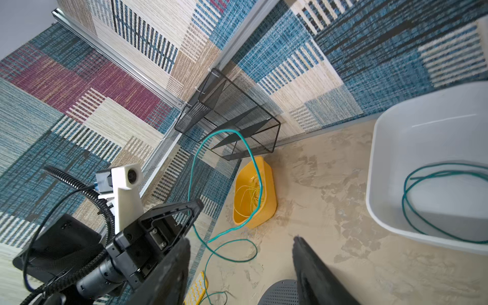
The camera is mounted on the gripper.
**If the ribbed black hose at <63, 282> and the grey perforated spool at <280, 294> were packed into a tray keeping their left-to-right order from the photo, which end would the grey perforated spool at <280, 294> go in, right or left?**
Right

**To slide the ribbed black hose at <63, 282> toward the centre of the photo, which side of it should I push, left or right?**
Left

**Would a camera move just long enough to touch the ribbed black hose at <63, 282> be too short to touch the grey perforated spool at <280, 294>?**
Yes

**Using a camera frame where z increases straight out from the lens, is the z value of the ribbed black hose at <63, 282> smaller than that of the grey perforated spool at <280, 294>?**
Yes

